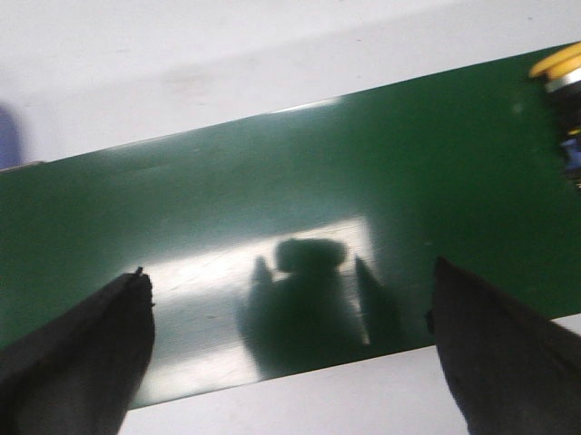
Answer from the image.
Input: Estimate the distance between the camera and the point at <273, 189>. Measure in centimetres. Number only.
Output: 26
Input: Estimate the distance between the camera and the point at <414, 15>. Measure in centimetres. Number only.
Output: 33
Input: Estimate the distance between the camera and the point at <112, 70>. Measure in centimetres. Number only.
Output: 35
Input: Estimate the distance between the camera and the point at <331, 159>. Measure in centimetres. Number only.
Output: 25
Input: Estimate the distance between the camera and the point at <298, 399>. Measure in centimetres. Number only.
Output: 31
